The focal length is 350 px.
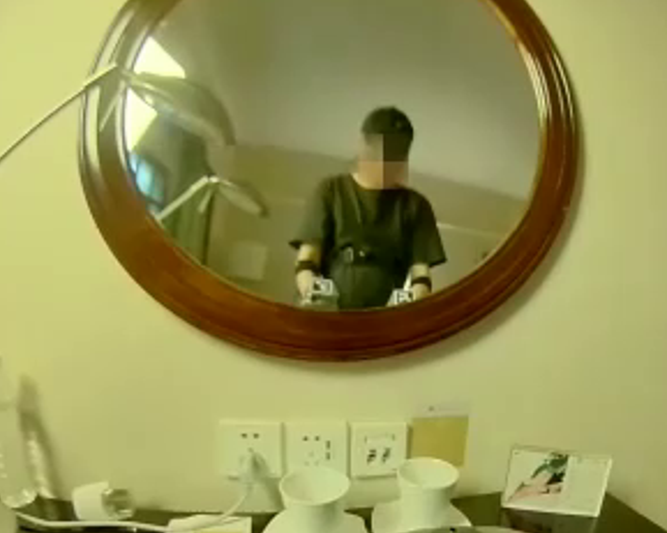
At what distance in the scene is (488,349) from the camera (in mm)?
509

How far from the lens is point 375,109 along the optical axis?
526 millimetres

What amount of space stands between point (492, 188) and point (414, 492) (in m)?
0.47

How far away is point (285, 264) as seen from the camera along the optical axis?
19.52 inches

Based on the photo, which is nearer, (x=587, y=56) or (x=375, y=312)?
(x=375, y=312)

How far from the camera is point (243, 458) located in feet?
1.54

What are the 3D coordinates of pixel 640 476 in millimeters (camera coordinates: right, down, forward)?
(695, 477, 497)

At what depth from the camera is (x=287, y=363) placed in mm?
494

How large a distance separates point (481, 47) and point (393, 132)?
24.4cm

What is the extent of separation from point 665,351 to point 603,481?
1.309 ft

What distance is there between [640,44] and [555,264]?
2.102ft

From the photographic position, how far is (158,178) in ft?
1.63

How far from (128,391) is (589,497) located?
729mm

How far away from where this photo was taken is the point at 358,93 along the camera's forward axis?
1.729 ft

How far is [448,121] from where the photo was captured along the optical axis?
20.94 inches

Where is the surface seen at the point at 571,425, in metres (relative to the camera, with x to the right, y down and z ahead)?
(0.438, 0.294, 0.502)

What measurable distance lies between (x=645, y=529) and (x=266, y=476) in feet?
2.00

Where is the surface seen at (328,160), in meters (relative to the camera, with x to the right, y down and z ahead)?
(-0.010, -0.151, 0.516)

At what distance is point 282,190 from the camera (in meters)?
0.51

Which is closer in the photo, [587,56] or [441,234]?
[441,234]

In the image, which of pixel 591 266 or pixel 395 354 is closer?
pixel 395 354
